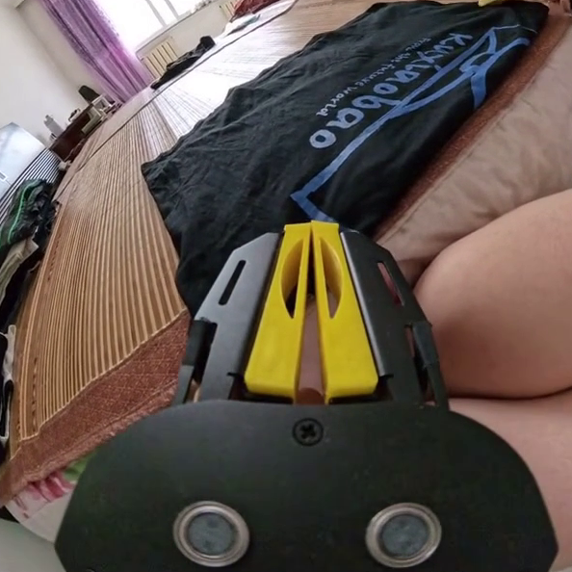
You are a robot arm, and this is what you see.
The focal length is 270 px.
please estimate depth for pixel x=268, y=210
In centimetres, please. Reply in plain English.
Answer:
The range from the camera to pixel x=268, y=210 is 27.3 centimetres.
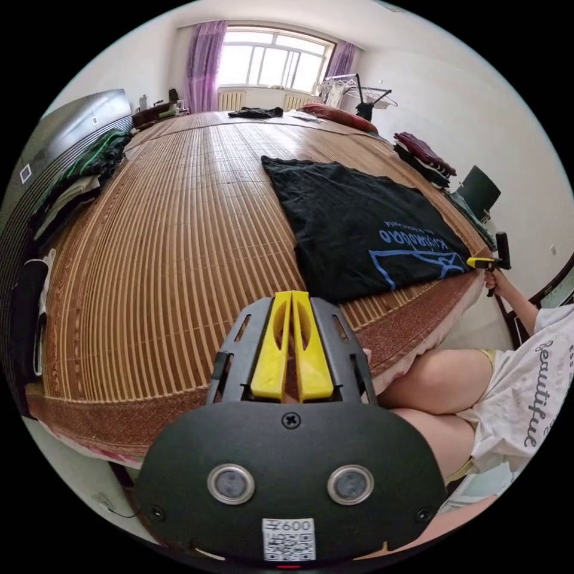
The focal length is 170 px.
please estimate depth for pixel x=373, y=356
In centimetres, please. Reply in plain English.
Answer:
The range from the camera to pixel x=373, y=356 is 23.7 centimetres.
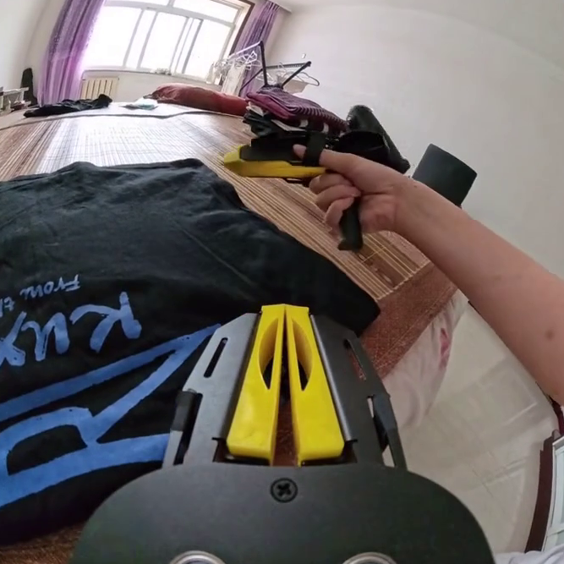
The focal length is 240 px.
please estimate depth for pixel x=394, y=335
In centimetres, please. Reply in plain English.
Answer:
The range from the camera to pixel x=394, y=335 is 28.6 centimetres.
